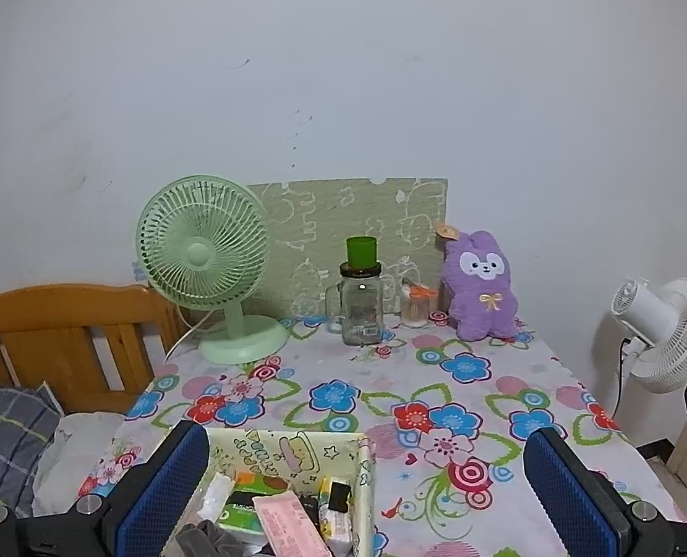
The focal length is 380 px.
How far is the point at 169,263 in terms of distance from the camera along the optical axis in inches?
20.78

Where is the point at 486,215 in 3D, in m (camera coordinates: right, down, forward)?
(0.296, -0.136, 0.746)

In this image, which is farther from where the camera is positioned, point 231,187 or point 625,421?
point 625,421

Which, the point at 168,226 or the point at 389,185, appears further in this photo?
the point at 389,185

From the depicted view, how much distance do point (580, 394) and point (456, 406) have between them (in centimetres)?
20.2

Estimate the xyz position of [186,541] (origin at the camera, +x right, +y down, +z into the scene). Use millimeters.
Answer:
(-125, 197, 222)

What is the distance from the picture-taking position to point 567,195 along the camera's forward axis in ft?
2.390

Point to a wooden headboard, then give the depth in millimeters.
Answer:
[51, 329], 766 millimeters

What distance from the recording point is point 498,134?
69.4 cm

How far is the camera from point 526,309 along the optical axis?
0.811 metres

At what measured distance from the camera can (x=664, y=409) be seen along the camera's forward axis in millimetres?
946

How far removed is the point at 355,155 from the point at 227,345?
428 millimetres

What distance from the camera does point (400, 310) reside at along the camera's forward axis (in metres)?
0.798

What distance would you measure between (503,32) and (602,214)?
1.548 ft

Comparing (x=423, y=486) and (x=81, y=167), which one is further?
(x=81, y=167)

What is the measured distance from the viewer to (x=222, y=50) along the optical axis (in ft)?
2.069

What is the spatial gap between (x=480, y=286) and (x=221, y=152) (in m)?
0.559

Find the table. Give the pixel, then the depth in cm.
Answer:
[484, 378], 54.3 cm

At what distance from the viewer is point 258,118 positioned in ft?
2.240
